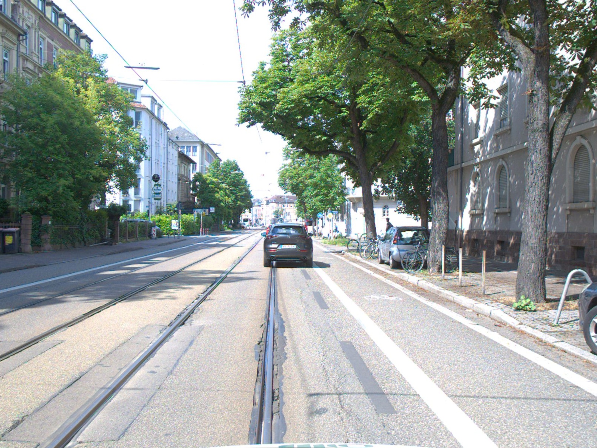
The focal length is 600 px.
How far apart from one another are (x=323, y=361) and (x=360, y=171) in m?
23.5

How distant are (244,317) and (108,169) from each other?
27214 mm

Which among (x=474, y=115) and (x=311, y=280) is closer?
(x=311, y=280)

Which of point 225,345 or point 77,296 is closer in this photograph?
point 225,345

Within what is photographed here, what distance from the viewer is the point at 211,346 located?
761cm

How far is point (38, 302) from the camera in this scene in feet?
38.3

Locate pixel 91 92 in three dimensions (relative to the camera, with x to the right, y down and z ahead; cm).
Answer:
(-1113, -675, 3228)

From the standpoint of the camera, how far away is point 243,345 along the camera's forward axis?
25.4ft

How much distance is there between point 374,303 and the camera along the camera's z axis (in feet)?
39.8

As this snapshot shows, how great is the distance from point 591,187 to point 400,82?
6.64 m

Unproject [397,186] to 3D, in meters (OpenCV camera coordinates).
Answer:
(7.45, -2.68, 45.13)

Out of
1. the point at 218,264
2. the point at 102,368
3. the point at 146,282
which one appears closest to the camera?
the point at 102,368

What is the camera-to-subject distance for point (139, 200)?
76650 millimetres

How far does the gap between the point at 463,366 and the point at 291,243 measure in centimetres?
1413

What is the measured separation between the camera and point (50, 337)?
26.9 feet

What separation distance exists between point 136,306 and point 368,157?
68.5 feet

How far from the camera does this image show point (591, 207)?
17058 millimetres

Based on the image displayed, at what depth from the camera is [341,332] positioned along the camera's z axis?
28.7 ft

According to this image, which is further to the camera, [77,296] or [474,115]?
[474,115]

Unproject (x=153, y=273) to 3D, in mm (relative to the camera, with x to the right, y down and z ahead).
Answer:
(-4489, 1461, 18638)

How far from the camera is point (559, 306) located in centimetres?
1084

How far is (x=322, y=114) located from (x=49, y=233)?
14436 millimetres

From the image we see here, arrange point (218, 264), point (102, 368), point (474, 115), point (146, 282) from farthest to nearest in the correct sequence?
1. point (474, 115)
2. point (218, 264)
3. point (146, 282)
4. point (102, 368)
